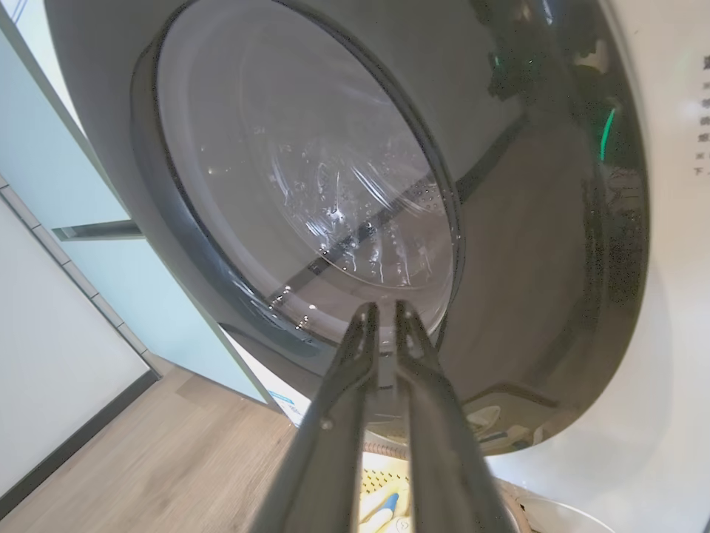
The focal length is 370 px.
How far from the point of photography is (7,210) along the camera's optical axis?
32.70 inches

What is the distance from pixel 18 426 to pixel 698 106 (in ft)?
4.225

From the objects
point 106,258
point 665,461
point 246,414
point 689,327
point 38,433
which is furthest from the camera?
point 38,433

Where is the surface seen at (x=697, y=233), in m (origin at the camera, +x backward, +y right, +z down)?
(-0.128, 0.135, -0.013)

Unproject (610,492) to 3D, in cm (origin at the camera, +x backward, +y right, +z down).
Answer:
(-25.8, 19.8, 17.6)

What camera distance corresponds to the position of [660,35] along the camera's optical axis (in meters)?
0.104

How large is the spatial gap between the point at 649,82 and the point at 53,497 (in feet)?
3.847

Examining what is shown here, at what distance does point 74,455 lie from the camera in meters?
0.896

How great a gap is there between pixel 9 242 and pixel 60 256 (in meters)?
0.097

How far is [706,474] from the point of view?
194mm

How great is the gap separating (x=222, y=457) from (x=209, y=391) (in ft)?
0.754

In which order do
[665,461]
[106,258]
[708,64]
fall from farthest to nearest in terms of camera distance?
[106,258]
[665,461]
[708,64]

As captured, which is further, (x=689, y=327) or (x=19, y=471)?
(x=19, y=471)

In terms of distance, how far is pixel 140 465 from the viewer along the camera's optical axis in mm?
801

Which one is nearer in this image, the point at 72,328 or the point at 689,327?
the point at 689,327

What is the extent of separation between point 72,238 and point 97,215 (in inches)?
10.27

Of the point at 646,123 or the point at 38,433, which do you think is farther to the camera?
the point at 38,433

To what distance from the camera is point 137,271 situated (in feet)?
2.069

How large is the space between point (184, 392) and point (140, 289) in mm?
402

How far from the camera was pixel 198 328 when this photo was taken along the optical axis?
63.3 centimetres

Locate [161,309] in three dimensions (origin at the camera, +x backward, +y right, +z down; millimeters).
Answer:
(-688, -351, 79)

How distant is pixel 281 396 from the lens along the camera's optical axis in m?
0.600

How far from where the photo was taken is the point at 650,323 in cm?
16.3
